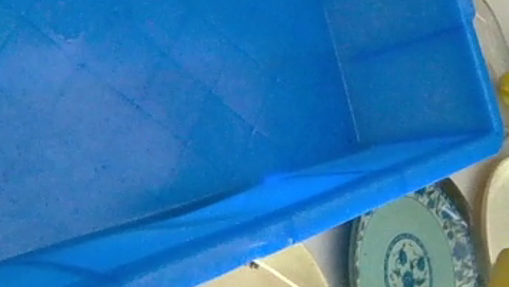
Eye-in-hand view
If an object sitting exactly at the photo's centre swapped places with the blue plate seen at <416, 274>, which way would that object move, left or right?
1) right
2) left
1
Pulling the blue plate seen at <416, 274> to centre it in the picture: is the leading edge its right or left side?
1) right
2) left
2
